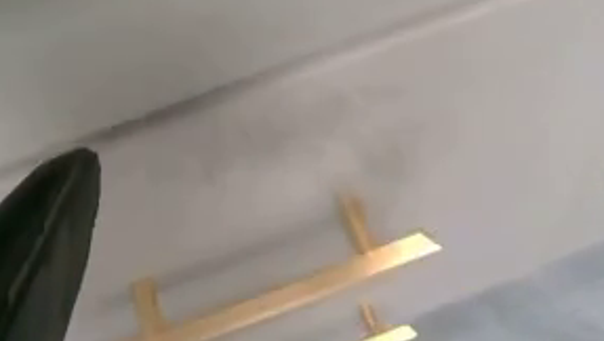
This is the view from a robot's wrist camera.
* **range to the surface at [363, 339] (mm):** 539
* **more distant: the surface at [369, 234] or the surface at [504, 41]:** surface at [369, 234]
* **the surface at [363, 339] to the surface at [409, 70] dist (mm):** 344
* **the surface at [504, 41]–the surface at [331, 72] distance (mm):** 67
* **the surface at [501, 62] depth estimate (mm):** 256
* **camera-to-surface at [409, 70] distance (mm):** 238
* **the surface at [331, 72] camera depth (mm):** 224
